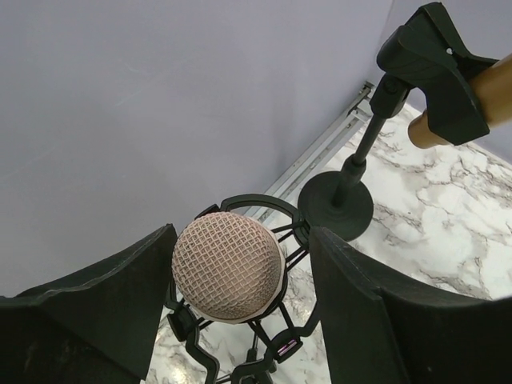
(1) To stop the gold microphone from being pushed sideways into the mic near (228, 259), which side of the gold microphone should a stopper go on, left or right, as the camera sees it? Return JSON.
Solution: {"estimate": "left"}
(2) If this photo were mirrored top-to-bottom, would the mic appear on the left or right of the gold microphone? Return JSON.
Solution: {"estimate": "left"}
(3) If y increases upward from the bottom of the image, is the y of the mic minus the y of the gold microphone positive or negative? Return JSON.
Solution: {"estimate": "negative"}
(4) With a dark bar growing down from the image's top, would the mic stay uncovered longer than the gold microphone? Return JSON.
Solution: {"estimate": "yes"}
